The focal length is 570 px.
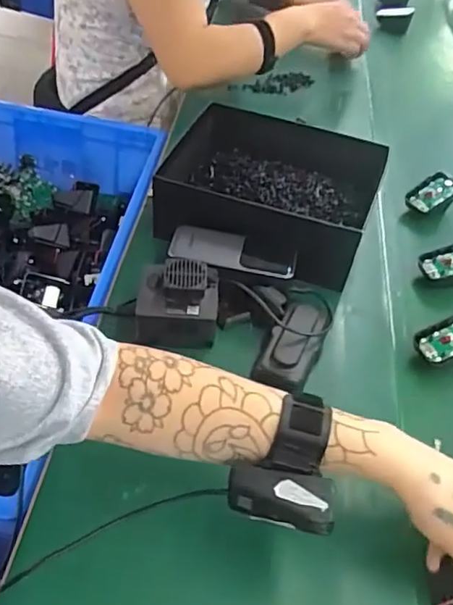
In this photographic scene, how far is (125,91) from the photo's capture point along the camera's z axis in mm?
1020

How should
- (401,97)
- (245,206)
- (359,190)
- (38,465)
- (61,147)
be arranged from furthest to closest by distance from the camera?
(401,97)
(61,147)
(359,190)
(245,206)
(38,465)

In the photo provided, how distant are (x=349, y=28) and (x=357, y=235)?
0.496 meters

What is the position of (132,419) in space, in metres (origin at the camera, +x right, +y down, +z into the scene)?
(-0.063, 0.079, 0.382)

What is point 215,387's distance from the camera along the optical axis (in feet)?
1.273

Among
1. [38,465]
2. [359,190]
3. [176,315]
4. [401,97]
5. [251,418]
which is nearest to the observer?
[251,418]

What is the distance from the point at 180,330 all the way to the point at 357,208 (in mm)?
282

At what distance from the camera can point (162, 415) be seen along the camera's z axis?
38.2 cm

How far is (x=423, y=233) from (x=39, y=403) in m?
0.589

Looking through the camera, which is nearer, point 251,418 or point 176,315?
point 251,418

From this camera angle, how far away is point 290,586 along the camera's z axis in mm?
415

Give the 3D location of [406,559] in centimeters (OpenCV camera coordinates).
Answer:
(13.8, 19.7, 44.0)

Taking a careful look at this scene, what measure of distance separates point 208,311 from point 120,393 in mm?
199

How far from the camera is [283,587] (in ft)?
1.358

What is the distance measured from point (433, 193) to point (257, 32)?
1.119ft

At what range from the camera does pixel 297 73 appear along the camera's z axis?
0.986m

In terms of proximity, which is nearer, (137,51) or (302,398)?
(302,398)

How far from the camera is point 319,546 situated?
0.437 meters

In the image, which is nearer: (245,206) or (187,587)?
(187,587)

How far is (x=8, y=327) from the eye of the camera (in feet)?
0.997

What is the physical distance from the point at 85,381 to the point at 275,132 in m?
0.482

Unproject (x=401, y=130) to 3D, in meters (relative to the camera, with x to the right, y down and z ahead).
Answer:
(0.418, -0.409, 1.400)

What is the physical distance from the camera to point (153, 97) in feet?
3.352
